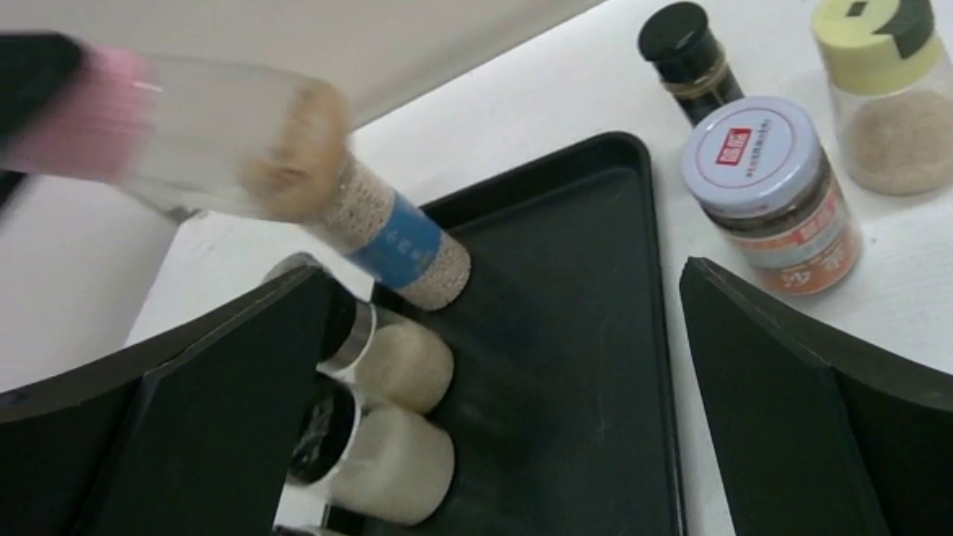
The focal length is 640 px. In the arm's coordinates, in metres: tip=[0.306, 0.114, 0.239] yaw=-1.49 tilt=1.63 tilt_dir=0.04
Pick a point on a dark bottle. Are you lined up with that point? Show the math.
Dark bottle: pixel (678, 44)
Spot straight below the gripper: (798, 522)
Gap right in the picture ≈ 0.033 m, after correcting for the viewing angle (in raw pixels, the point is left of the landing spot)
Gap up in the picture ≈ 0.206 m
Picture right, in the arm's axes = (cos(yaw), sin(yaw)) = (cos(-1.49), sin(-1.49)) = (0.081, -0.997)
Picture up, in the arm's axes = (-sin(yaw), cos(yaw)) = (0.997, 0.081)
Move = gap right * picture right + gap up * picture up = 0.033 * (0.081, -0.997) + 0.206 * (0.997, 0.081) = (0.208, -0.016) m
New position = tip + move = (0.306, 0.114) + (0.208, -0.016) = (0.514, 0.098) m
Distance to move = sqrt(0.208^2 + (-0.016)^2) = 0.209 m
Lined up (within 0.02 m)? 0.209 >= 0.02, so no
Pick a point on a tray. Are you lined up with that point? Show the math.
Tray: pixel (559, 416)
Spot straight below the gripper: (798, 522)
Gap right in the picture ≈ -0.116 m
Gap up in the picture ≈ 0.079 m
Picture right, in the arm's axes = (cos(yaw), sin(yaw)) = (cos(-1.49), sin(-1.49)) = (0.081, -0.997)
Picture up, in the arm's axes = (-sin(yaw), cos(yaw)) = (0.997, 0.081)
Move = gap right * picture right + gap up * picture up = -0.116 * (0.081, -0.997) + 0.079 * (0.997, 0.081) = (0.069, 0.122) m
New position = tip + move = (0.306, 0.114) + (0.069, 0.122) = (0.375, 0.236) m
Distance to move = sqrt(0.069^2 + 0.122^2) = 0.140 m
Lined up (within 0.02 m)? 0.140 >= 0.02, so no
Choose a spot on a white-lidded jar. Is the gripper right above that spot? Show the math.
White-lidded jar: pixel (758, 171)
Spot straight below the gripper: (798, 522)
Gap right in the picture ≈ 0.047 m, after correcting for the viewing angle (in raw pixels, the point is left of the landing spot)
Gap up in the picture ≈ 0.111 m
Picture right, in the arm's axes = (cos(yaw), sin(yaw)) = (cos(-1.49), sin(-1.49)) = (0.081, -0.997)
Picture up, in the arm's axes = (-sin(yaw), cos(yaw)) = (0.997, 0.081)
Move = gap right * picture right + gap up * picture up = 0.047 * (0.081, -0.997) + 0.111 * (0.997, 0.081) = (0.114, -0.038) m
New position = tip + move = (0.306, 0.114) + (0.114, -0.038) = (0.420, 0.076) m
Distance to move = sqrt(0.114^2 + (-0.038)^2) = 0.120 m
Lined up (within 0.02 m)? 0.120 >= 0.02, so no
